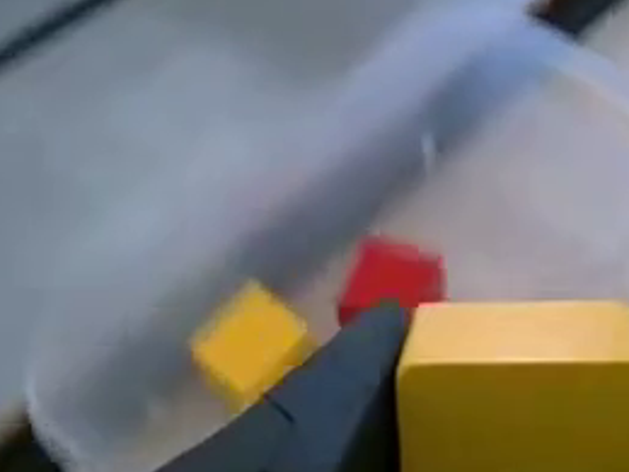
- Tell me how far into the scene the yellow cube at column 540, row 456 sits, measured from the camera. Roughly is fine. Tell me briefly.
- 0.08 metres or so.
- What's the straight distance from the yellow block at column 250, row 342 over to the yellow cube at column 540, row 456? Roughly is fine. Tell me briefly.
- My estimate is 0.18 metres.
- Guess how far the red block at column 388, row 279 is from the lens. Roughly is fine. Tell me briefly.
- That's 0.25 metres.
- Say whether the yellow block at column 250, row 342 is located less than 0.5 metres from the camera that shot this.
- Yep.
- depth from camera for pixel column 318, row 131
Roughly is fine. Tell me briefly.
- The depth is 0.28 metres.
- From this vantage point, how far off is pixel column 586, row 323? Roughly is fine. Tell me briefly.
- Estimated at 0.09 metres.
- Tell me how far it is between pixel column 318, row 131 and the red block at column 388, row 279. Roughly is fine. Tell me briefly.
- I get 0.06 metres.
- Along the viewing direction, how far away is pixel column 32, row 59? Roughly is fine. Tell me briefly.
- The camera is 1.63 metres from pixel column 32, row 59.
